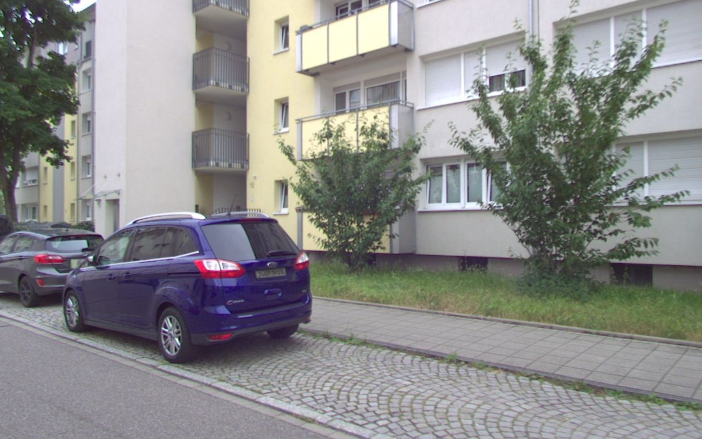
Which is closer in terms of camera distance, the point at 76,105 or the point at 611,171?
the point at 611,171

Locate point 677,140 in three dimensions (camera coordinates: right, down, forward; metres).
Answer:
(6.68, -1.57, 10.95)

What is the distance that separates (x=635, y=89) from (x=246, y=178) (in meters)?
13.8

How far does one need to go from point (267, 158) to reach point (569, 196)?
38.4 ft

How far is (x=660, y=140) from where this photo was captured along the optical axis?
1112 cm

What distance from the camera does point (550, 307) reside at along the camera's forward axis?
8.21 metres

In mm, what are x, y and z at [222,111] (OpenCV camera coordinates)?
(-5184, -4226, 21532)

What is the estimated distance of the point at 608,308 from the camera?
8068 mm

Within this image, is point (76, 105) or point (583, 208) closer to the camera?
point (583, 208)

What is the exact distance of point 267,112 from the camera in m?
19.0

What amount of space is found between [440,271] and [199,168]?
31.1 feet

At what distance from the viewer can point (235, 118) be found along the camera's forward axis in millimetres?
22031

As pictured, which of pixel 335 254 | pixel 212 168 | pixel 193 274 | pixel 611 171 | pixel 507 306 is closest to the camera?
pixel 193 274

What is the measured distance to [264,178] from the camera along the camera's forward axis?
19.1m

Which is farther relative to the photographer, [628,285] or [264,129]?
[264,129]

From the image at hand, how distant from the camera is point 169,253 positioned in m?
6.34

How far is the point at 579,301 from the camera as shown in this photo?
28.3 ft

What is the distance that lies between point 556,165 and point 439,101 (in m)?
6.34

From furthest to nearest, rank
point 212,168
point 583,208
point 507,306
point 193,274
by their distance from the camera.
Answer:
point 212,168 > point 583,208 > point 507,306 > point 193,274

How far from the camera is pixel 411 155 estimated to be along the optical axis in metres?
12.6

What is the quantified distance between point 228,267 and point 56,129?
101 feet

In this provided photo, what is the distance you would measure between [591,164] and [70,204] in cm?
3625

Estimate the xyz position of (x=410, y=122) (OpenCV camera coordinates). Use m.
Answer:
(1.64, -2.60, 14.80)
